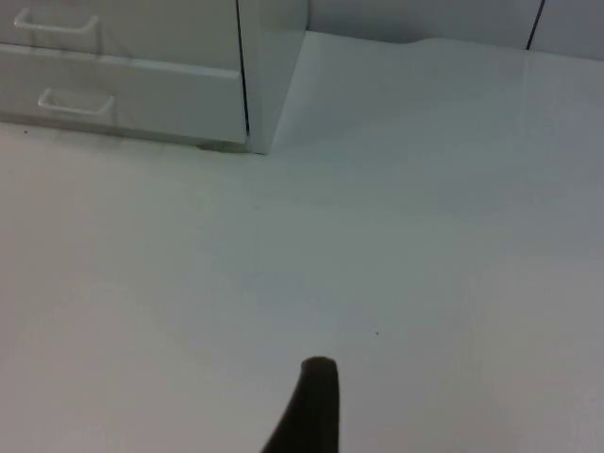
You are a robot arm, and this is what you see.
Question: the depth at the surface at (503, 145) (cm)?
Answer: 60.2

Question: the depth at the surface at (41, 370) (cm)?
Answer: 43.0

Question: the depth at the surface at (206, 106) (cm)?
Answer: 53.5

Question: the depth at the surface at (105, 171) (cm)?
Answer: 56.8

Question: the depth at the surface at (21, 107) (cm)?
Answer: 57.2

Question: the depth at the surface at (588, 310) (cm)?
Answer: 47.2

